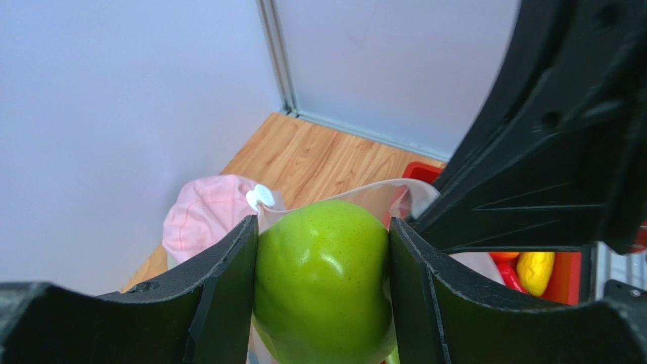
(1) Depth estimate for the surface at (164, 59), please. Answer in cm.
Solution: 52.7 cm, roughly.
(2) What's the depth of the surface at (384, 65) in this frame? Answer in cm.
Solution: 67.8 cm, roughly.
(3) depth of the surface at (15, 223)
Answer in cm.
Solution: Close to 41.7 cm.
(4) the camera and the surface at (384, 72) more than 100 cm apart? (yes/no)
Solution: no
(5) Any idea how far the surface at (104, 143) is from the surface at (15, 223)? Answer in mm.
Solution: Straight line: 148 mm.
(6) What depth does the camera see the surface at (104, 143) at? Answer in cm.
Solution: Around 48.7 cm.
